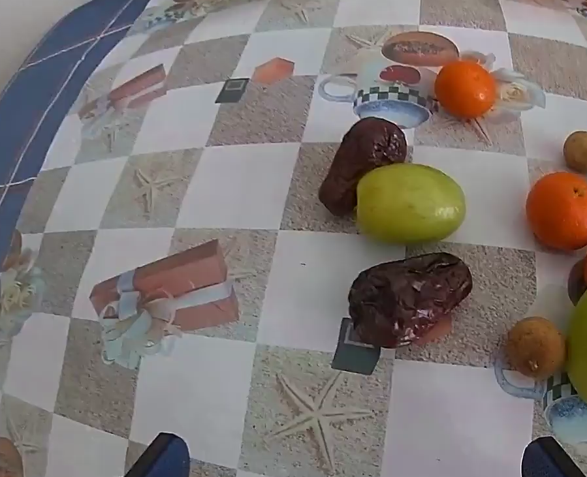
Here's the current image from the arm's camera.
The surface at (542, 30) appears at a camera distance of 25.0cm.
The actual distance between the surface at (428, 1) and the surface at (281, 177) is close to 21.5cm.
The distance between the lens and the surface at (524, 197) is 19.5cm.
Taking depth into account, the surface at (55, 389) and the surface at (542, 30) are 44.2cm apart.
A string stretched from the surface at (480, 214) to the surface at (263, 280) would measure 12.1cm.
The z-distance from the camera to the surface at (480, 214) is 19.7cm.
